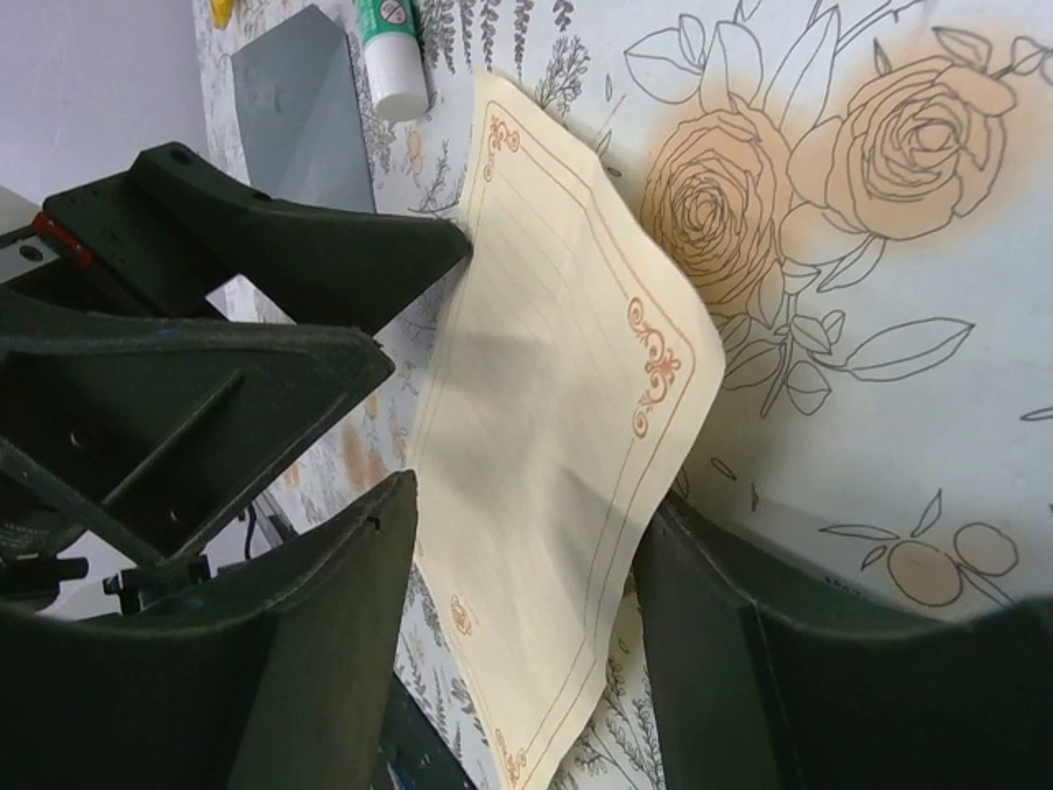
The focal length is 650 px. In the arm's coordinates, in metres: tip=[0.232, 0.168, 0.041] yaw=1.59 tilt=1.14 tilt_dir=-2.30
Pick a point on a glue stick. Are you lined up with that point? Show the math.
Glue stick: pixel (389, 40)
Going straight down, the gripper lands at: (616, 466)
Error right in the picture ≈ -0.110 m
Error up in the picture ≈ 0.126 m
Picture right, in the arm's axes = (cos(yaw), sin(yaw)) = (cos(1.59), sin(1.59)) = (-0.019, 1.000)
Picture up, in the arm's axes = (-sin(yaw), cos(yaw)) = (-1.000, -0.019)
Move = error right × picture right + error up × picture up = -0.110 × (-0.019, 1.000) + 0.126 × (-1.000, -0.019) = (-0.124, -0.112) m
Goal = tip + move = (0.232, 0.168) + (-0.124, -0.112) = (0.108, 0.056) m
Distance to move = √((-0.124)² + (-0.112)²) = 0.167 m
Lined up (within 0.02 m)? 0.167 ≥ 0.02, so no
